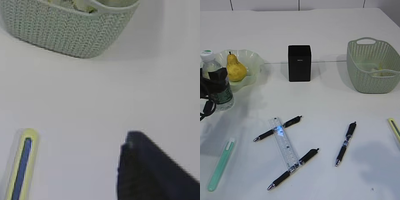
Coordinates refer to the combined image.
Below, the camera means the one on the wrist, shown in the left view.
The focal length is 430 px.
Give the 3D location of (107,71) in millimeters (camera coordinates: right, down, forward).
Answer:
(8, -31, 483)

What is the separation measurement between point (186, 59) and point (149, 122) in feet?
0.363

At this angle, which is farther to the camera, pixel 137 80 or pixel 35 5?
pixel 137 80

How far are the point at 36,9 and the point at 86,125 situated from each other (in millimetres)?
124

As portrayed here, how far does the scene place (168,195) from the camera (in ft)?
0.295

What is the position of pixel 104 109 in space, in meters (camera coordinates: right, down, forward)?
(0.004, 0.010, 0.451)

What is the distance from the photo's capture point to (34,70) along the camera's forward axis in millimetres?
455

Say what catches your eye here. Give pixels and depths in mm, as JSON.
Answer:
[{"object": "basket", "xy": [60, 27], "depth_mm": 436}]

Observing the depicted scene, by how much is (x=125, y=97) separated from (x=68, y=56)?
0.077 meters

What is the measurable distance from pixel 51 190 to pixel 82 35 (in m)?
0.156

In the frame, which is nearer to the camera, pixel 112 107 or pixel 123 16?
pixel 123 16

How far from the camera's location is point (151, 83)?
1.609 feet

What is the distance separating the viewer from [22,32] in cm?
45.9

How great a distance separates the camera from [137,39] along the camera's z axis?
0.527 meters

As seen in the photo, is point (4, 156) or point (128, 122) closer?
point (4, 156)

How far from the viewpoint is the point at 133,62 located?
50.2 centimetres

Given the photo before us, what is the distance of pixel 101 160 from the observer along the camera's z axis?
416 millimetres

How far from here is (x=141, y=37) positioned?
0.531 meters
